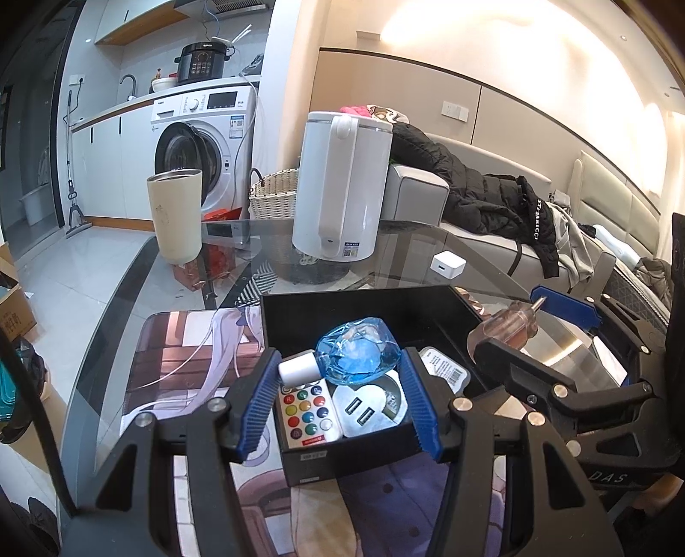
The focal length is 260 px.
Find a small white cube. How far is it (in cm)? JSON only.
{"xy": [448, 267], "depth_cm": 40.9}
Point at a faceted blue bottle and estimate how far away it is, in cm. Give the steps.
Pixel: (358, 357)
Endpoints: (340, 325), (370, 381)
Apparent size = √((370 - 340)² + (381 - 325)²) = 64 px
True size ≈ 3.1 cm
Distance = focal length × true size / apparent size = 260 × 3.1 / 64 = 12.6 cm
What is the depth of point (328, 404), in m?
0.17
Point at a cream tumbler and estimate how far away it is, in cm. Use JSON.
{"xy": [176, 214], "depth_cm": 29.4}
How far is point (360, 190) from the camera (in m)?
0.36
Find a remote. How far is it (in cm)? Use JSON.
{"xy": [306, 414], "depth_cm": 17.1}
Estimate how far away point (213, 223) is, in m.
0.48
